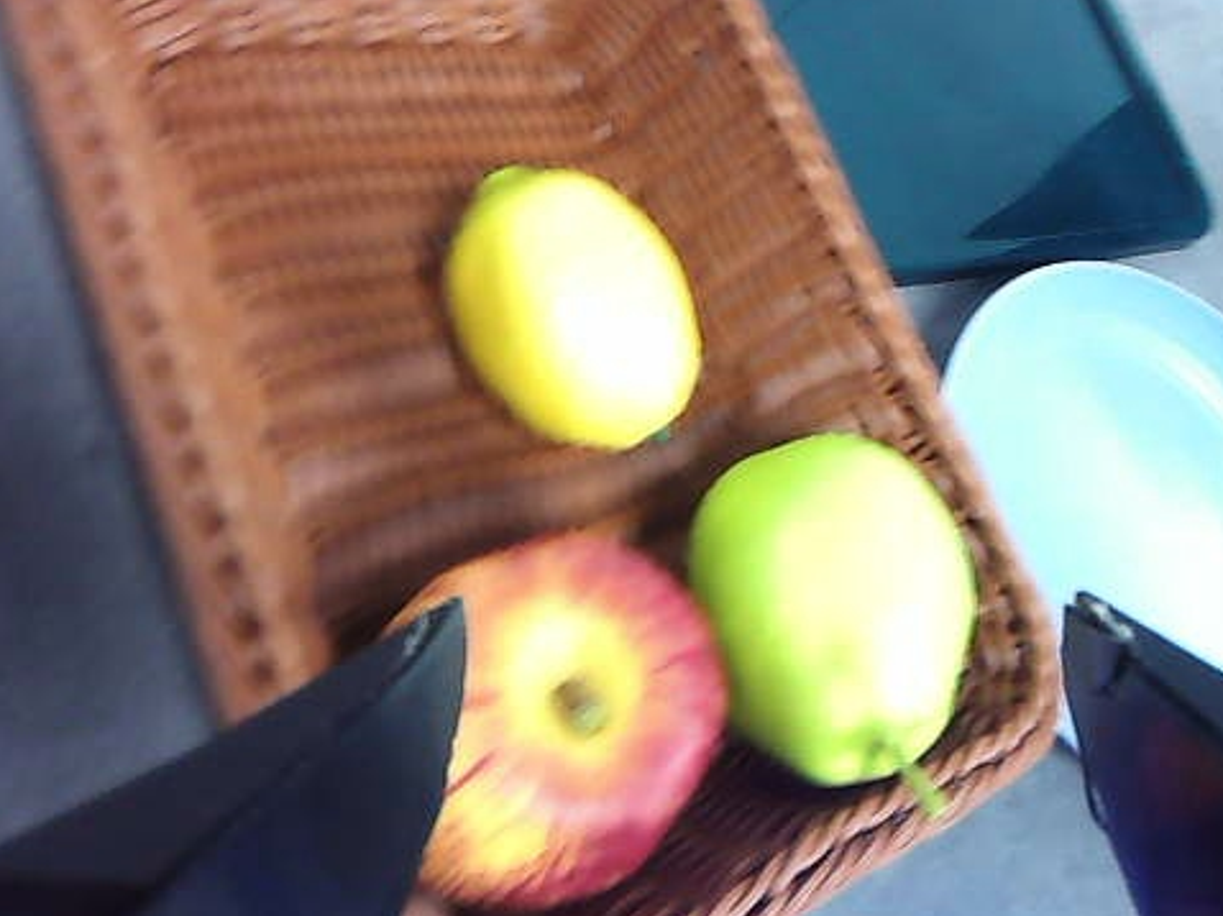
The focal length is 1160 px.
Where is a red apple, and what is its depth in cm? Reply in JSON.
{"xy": [569, 710], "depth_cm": 22.8}
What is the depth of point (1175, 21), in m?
0.608
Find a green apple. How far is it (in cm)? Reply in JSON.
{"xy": [835, 602], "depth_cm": 26.2}
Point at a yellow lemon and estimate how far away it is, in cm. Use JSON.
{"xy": [569, 305], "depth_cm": 28.2}
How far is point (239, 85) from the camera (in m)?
0.321
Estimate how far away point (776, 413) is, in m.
0.348
